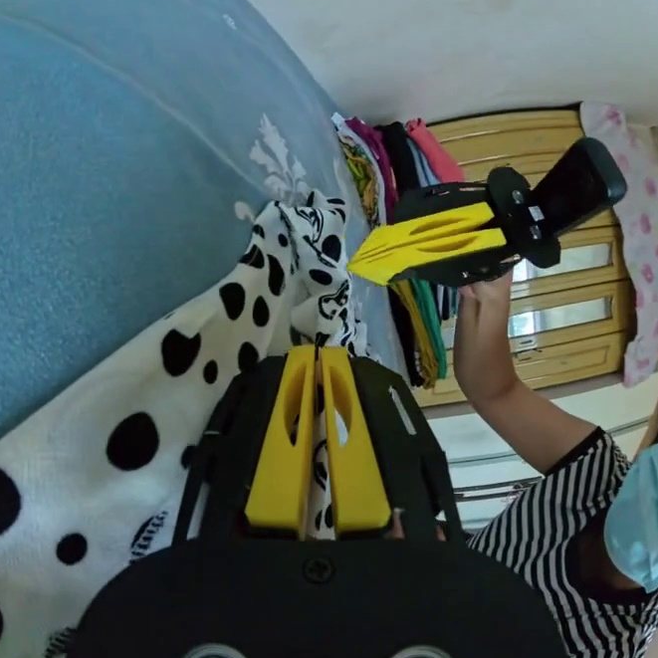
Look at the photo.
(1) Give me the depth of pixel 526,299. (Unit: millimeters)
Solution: 1629 mm
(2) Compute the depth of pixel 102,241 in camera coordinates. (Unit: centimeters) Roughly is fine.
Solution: 8 cm
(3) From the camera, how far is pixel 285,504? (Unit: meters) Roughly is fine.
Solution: 0.06 m
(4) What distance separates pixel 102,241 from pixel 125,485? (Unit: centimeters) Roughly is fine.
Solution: 9 cm
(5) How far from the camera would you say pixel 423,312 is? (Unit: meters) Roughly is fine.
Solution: 0.80 m
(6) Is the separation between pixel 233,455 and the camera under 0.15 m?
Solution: Yes
